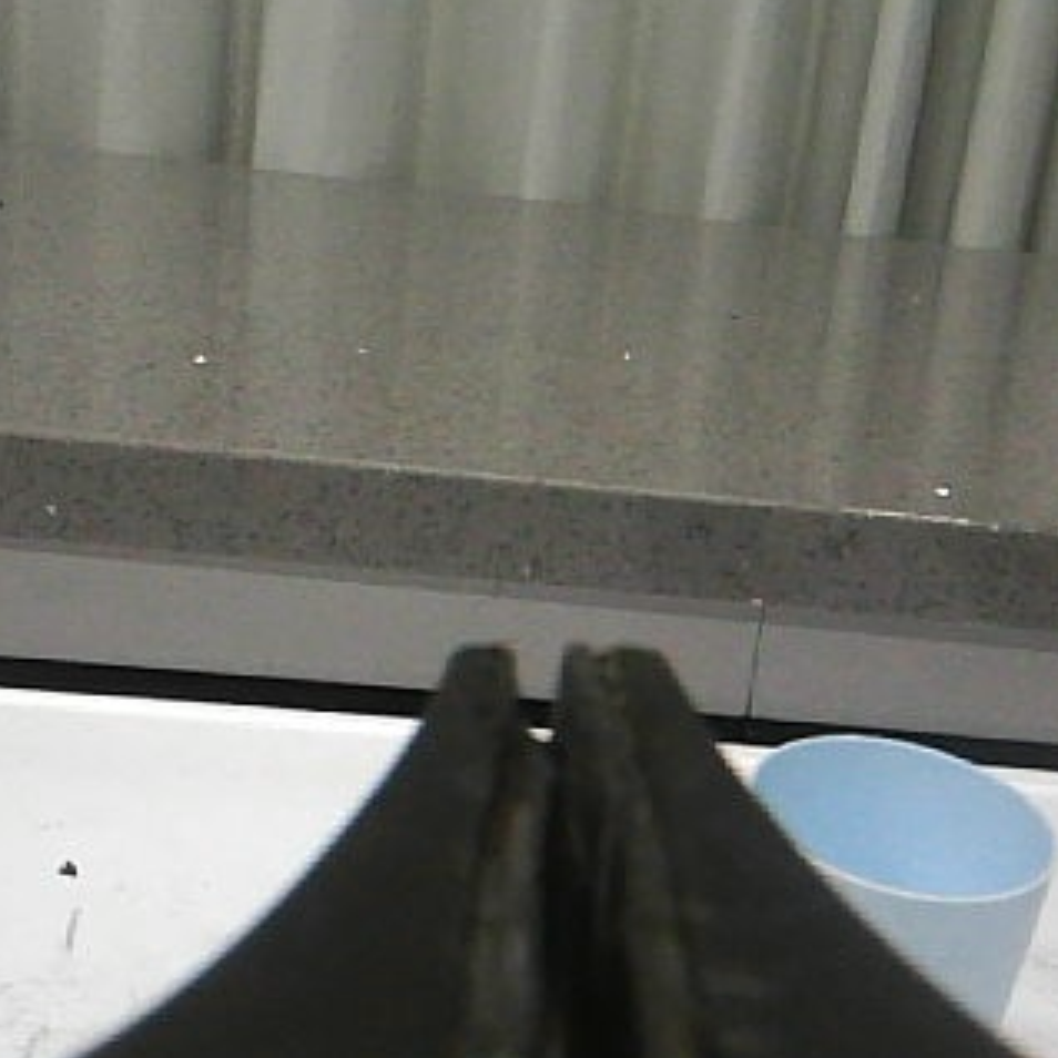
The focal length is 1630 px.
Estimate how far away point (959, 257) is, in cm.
115.8
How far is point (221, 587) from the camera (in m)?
0.590
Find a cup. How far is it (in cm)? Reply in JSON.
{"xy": [923, 840], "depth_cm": 43.8}
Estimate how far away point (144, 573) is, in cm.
58.7
